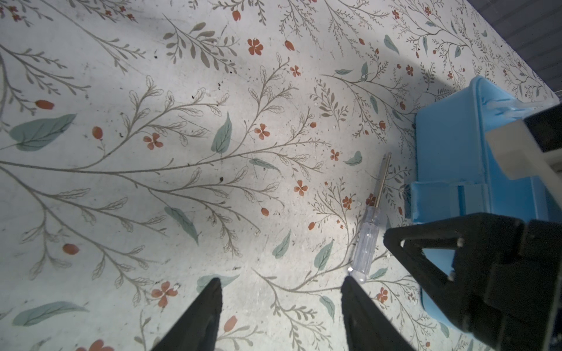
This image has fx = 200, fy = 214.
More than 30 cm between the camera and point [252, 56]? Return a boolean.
False
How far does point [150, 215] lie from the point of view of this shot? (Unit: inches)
5.6 in
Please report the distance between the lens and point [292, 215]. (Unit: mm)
186 mm
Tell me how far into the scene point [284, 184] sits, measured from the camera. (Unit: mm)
187 mm
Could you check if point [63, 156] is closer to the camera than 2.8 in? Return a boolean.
False
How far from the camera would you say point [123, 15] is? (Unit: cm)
15.0 cm
